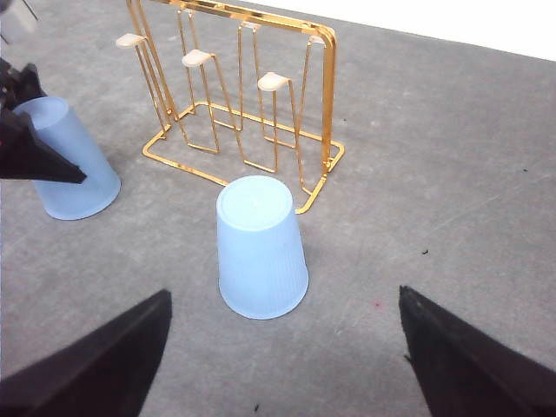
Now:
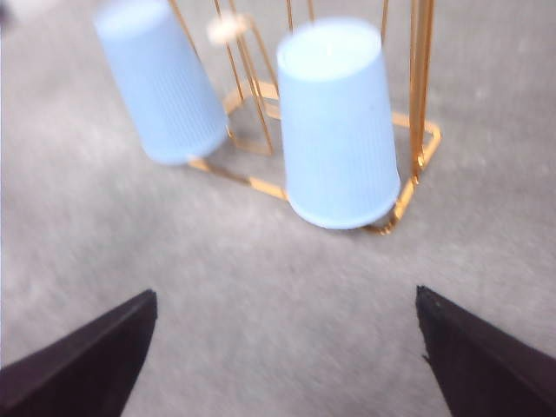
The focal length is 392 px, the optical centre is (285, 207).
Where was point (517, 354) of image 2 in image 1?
on the gripper
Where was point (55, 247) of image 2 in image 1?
[22, 214]
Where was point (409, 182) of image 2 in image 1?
[320, 179]
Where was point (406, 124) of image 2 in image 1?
[320, 140]
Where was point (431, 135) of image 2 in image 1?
[338, 148]
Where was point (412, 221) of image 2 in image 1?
[320, 205]
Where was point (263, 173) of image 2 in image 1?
[210, 167]
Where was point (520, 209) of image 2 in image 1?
[391, 201]
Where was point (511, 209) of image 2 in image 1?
[385, 201]
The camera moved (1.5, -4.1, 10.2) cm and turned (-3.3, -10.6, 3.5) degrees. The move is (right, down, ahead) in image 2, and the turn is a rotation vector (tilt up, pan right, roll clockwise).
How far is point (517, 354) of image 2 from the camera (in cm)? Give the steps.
Match in image 1: it moves with the camera, so can't triangulate
Depth: about 8.4 cm
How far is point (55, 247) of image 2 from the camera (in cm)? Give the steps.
Match in image 1: (22, 214)
Lens distortion: small
With the camera's turn undone = (22, 214) rotated by (3.3, 10.6, -3.5) degrees = (117, 204)
Shift in x = 117 - 55 = 62 px
Pixels from centre = 117 - 285 = -168 px
Depth = (focal length * move right - pixels from centre * move ahead) / shift = (392 * 1.5 - (-168) * 10.2) / 62 = (588 - (-1713.6)) / 62 = 2301.6 / 62 = 37.1 cm
